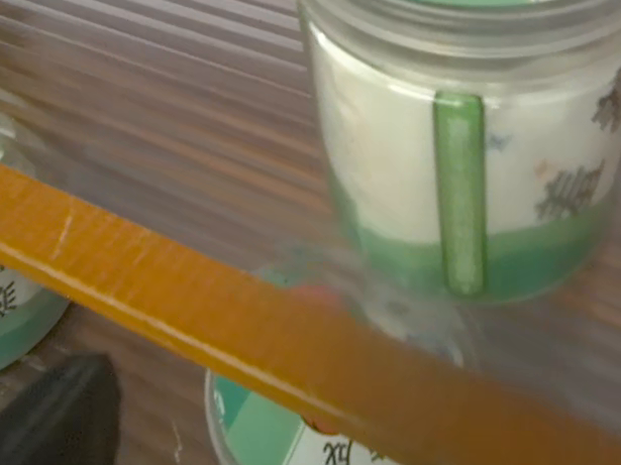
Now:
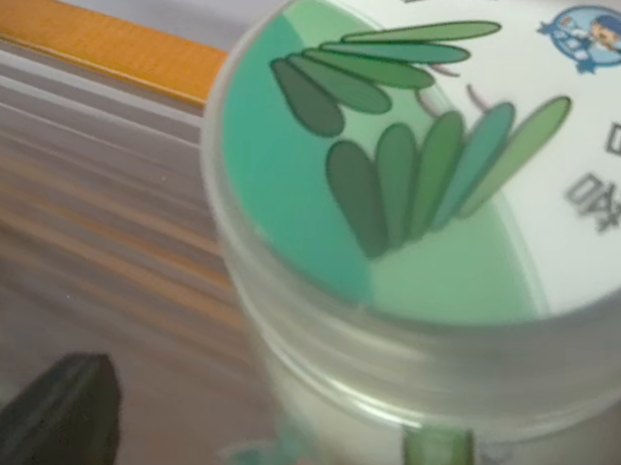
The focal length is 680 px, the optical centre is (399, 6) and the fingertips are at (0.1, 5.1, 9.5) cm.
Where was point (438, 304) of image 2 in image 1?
out of view
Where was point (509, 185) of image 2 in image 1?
out of view
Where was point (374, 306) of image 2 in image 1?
out of view
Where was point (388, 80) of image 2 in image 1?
out of view
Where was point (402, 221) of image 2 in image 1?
out of view
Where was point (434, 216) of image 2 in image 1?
out of view
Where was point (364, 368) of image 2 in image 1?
[403, 42]
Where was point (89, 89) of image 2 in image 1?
out of view
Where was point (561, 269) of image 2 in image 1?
out of view
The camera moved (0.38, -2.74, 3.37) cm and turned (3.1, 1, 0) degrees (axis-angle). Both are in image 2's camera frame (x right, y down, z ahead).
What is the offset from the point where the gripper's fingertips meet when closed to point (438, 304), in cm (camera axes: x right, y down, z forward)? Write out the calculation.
In image 1: out of view, so can't triangulate
Estimated depth ≈ 7.9 cm
Right of the camera ≈ 0.4 cm
Down from the camera ≈ 3.2 cm
Offset = (right, down, depth) - fingertips = (0.4, 3.2, 7.9) - (0.1, 5.1, 9.5) = (0.3, -1.9, -1.6) cm
Between the fingers? no
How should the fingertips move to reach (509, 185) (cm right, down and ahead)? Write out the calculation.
In image 1: out of view, so can't triangulate
Estimated depth ≈ 9.0 cm
Right of the camera ≈ 1.5 cm
Down from the camera ≈ 2.2 cm
Offset = (right, down, depth) - fingertips = (1.5, 2.2, 9.0) - (0.1, 5.1, 9.5) = (1.4, -2.9, -0.5) cm
Between the fingers? no
